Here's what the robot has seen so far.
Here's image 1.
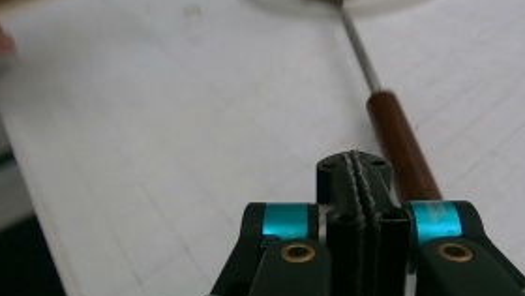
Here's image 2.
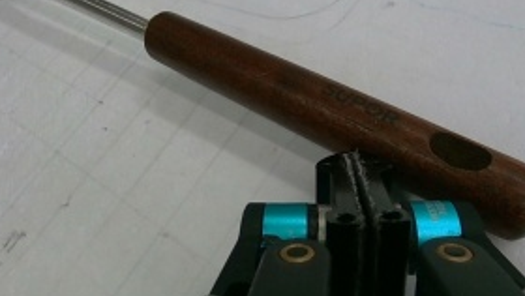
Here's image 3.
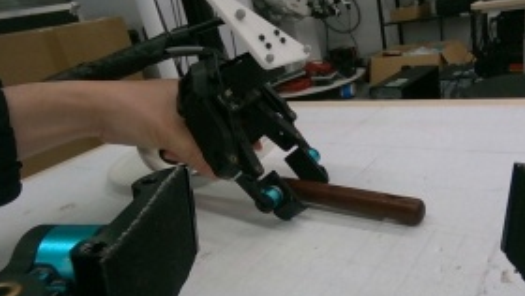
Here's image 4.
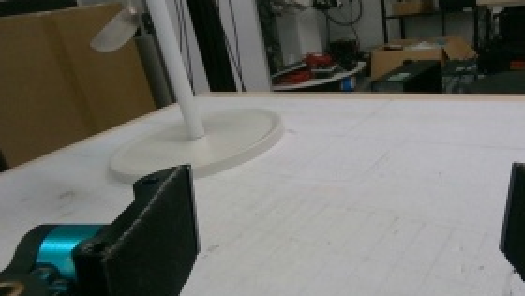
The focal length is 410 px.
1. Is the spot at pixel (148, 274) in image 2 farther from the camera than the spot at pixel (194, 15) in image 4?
No
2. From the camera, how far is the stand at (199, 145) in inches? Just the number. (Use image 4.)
18.8
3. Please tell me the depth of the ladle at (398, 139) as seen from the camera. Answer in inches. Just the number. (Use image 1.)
7.3
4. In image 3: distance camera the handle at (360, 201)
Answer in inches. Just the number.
11.4
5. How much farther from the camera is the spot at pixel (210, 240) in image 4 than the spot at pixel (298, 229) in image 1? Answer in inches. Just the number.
8.8
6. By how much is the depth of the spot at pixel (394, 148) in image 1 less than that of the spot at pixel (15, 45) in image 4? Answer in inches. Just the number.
58.4
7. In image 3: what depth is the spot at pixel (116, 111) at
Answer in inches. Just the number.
12.9
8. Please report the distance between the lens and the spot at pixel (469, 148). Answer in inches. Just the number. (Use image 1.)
7.6
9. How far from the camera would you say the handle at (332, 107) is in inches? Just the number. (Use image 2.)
4.2
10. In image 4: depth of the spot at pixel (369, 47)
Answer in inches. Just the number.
129.7
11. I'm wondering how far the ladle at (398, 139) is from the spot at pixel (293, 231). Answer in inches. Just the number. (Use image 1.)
4.9
